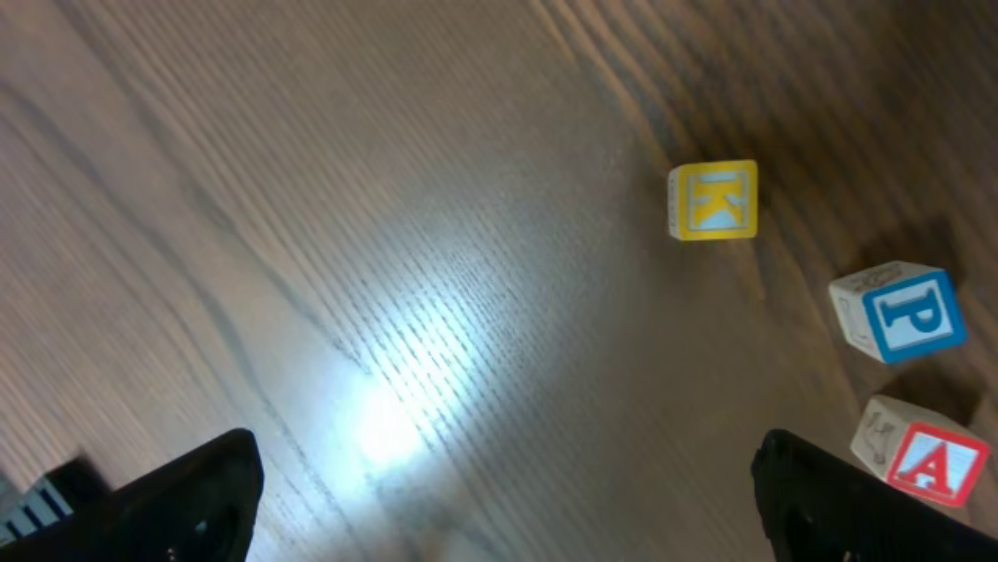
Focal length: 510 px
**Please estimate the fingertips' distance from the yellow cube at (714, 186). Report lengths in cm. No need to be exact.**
15 centimetres

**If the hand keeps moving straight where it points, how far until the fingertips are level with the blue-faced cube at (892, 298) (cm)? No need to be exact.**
10 centimetres

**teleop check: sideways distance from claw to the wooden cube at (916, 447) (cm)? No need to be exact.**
right by 16 centimetres

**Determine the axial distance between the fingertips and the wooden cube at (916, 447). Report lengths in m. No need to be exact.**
0.08 metres

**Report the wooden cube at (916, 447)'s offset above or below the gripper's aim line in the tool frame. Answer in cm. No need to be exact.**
down by 7 centimetres

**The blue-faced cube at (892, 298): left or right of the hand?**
right

